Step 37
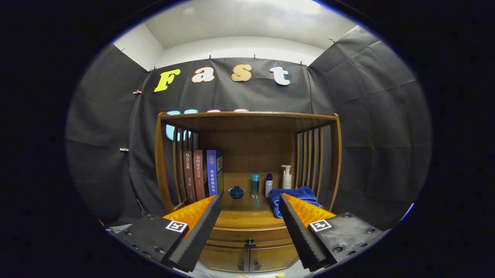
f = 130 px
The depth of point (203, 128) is 47.9 centimetres.
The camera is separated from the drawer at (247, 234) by 27.9 centimetres.
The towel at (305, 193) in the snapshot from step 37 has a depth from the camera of 42.0 centimetres.
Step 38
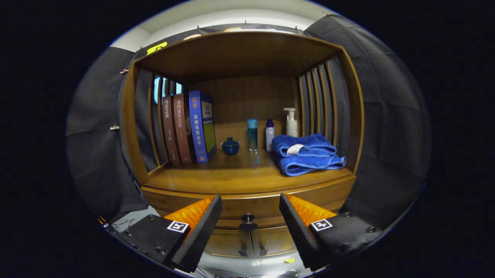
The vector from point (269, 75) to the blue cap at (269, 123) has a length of 26.2 centimetres.
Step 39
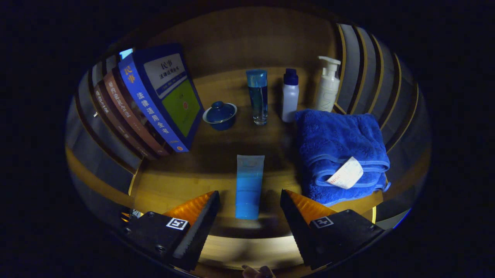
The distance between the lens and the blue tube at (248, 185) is 17.7 centimetres.
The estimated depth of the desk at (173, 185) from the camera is 19.4 centimetres.
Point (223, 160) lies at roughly 22.4 centimetres from the camera.
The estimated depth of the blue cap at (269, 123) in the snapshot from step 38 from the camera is 45.2 centimetres.
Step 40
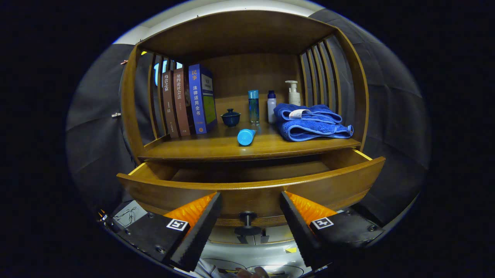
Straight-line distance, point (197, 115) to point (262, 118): 27.1 centimetres.
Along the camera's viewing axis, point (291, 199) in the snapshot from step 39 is 11.4 centimetres out.
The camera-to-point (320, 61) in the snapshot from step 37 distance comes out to 102.6 centimetres.
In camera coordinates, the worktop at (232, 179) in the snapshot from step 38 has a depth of 27.6 centimetres.
